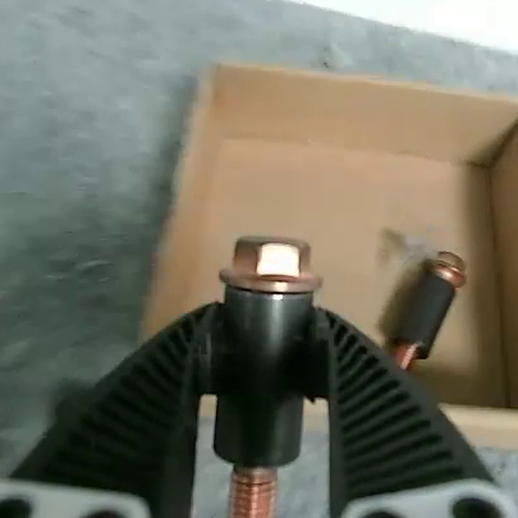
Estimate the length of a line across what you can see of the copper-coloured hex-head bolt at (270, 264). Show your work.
True size ≈ 1.2 cm
Edge pixels: (270, 237), (270, 292)
Size in pixels = 292 - 237 = 55 px
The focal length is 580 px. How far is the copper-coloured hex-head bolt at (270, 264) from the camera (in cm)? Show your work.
Depth = focal length · true size / size in pixels = 580 · 1.2 / 55 = 12.7 cm
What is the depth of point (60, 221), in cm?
28.5
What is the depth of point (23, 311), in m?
0.260
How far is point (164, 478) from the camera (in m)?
0.079
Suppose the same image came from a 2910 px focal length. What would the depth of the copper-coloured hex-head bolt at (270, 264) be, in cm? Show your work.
Depth = focal length · true size / size in pixels = 2910 · 1.2 / 55 = 63.5 cm
